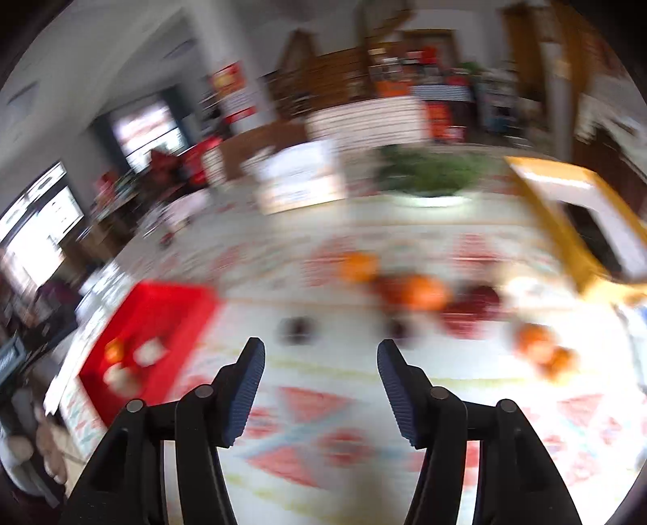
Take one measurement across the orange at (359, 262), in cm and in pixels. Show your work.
Actual span ≈ 3.3 cm
Edge pixels: (359, 251), (359, 282)
Span in the image = 282 - 251 = 31 px
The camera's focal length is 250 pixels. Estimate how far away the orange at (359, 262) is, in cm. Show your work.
Depth = focal length * actual span / span in the image = 250 * 3.3 / 31 = 26.6 cm
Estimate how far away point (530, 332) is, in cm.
16.0
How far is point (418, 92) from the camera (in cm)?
190.2
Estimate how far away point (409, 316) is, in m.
0.222
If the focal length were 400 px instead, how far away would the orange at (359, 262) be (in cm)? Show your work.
Depth = focal length * actual span / span in the image = 400 * 3.3 / 31 = 42.6 cm
